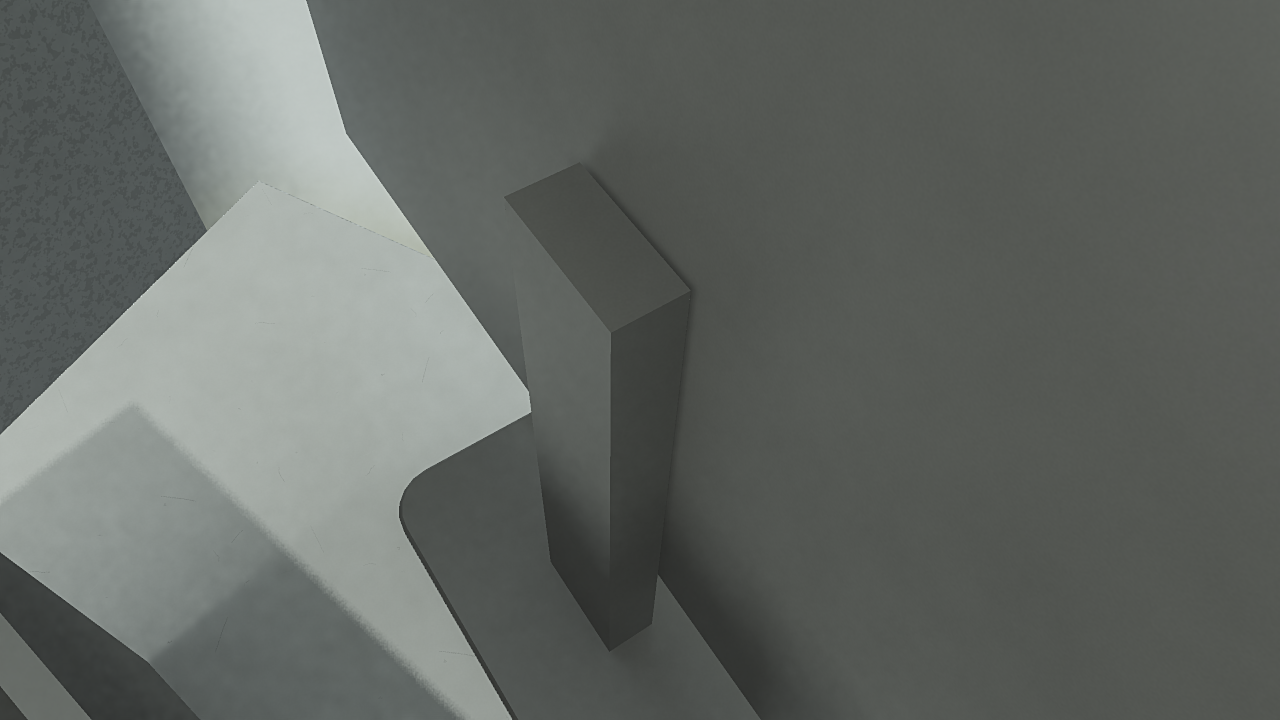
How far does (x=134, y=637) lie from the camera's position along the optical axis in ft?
1.581

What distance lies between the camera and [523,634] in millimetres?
478

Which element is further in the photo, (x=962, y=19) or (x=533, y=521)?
(x=533, y=521)

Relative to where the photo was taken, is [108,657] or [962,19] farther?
[108,657]

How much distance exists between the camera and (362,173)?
1478 mm

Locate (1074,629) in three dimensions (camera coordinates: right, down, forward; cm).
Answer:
(8.1, 5.1, 18.4)

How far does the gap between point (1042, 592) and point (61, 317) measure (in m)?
0.695

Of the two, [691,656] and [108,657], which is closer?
[108,657]

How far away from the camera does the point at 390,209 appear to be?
4.726 ft

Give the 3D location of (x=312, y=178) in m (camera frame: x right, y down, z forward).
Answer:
(-0.491, -0.272, 1.470)

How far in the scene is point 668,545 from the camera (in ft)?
1.300

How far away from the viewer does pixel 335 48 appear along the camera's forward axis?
0.494 m

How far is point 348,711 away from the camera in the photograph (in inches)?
18.33

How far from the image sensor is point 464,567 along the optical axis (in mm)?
496

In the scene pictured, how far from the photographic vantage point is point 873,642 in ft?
0.873

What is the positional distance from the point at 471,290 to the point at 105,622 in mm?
245

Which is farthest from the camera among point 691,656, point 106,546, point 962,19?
point 106,546

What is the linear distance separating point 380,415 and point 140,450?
0.130 meters

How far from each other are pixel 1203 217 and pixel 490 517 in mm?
430

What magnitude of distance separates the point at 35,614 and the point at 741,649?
242mm

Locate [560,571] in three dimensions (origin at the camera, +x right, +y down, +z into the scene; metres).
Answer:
(-0.040, 0.105, 0.487)

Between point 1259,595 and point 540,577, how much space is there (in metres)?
0.387

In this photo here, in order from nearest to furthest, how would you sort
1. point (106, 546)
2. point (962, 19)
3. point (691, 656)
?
1. point (962, 19)
2. point (691, 656)
3. point (106, 546)
